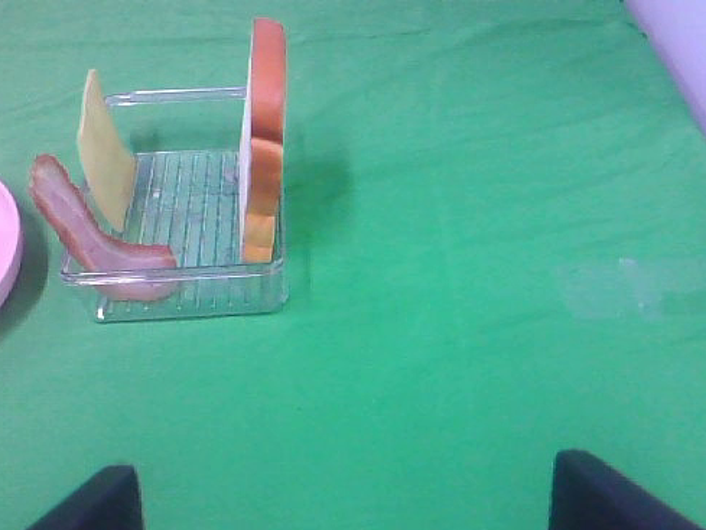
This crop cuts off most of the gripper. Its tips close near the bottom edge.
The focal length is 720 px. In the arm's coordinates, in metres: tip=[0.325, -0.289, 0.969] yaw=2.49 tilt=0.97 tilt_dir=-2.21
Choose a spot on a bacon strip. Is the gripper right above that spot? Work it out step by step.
Bacon strip: at (96, 249)
Spot straight below the gripper: below the image
Error right in the image ≈ -0.149 m
Error up in the image ≈ 0.257 m
Image right, in the arm's axes = (cos(yaw), sin(yaw)) = (cos(2.49), sin(2.49)) = (-0.795, 0.606)
Image up, in the arm's axes = (-sin(yaw), cos(yaw)) = (-0.606, -0.795)
Move = error right * image right + error up * image up = -0.149 * (-0.795, 0.606) + 0.257 * (-0.606, -0.795) = (-0.037, -0.295) m
New position = tip + move = (0.325, -0.289) + (-0.037, -0.295) = (0.288, -0.584) m
Distance to move = sqrt((-0.037)^2 + (-0.295)^2) = 0.297 m
Lined up (within 0.02 m)? 0.297 >= 0.02, so no
